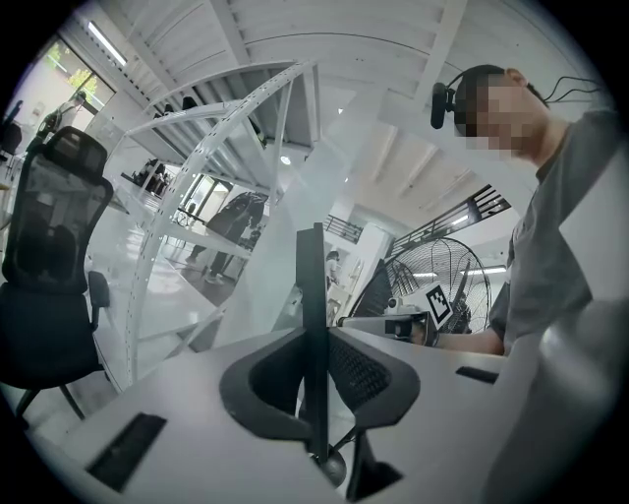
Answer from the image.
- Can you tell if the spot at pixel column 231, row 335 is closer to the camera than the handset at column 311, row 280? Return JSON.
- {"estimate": false}
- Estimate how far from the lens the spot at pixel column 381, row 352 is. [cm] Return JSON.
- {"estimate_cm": 6}
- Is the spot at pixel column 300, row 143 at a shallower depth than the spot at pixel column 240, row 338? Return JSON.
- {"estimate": false}
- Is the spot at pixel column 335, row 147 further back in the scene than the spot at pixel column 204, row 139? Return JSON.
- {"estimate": true}
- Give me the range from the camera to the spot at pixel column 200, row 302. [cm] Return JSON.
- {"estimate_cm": 75}
